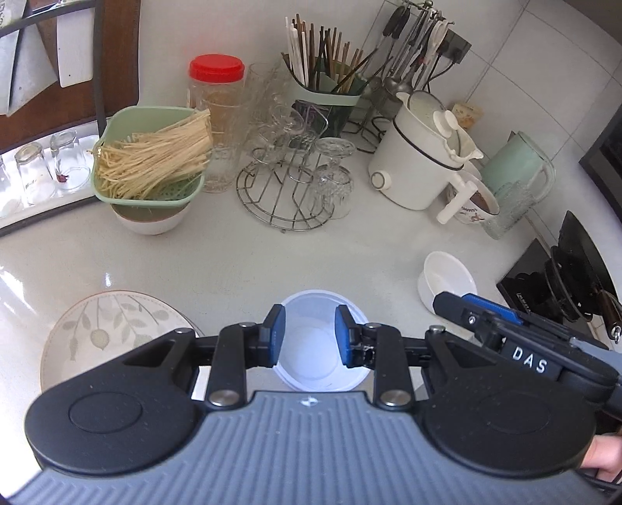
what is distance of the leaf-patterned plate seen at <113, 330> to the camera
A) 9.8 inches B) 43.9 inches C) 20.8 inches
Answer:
A) 9.8 inches
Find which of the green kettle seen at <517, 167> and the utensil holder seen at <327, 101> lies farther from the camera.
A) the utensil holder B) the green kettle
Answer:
B) the green kettle
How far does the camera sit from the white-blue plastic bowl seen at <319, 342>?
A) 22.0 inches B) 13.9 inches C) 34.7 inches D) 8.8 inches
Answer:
B) 13.9 inches
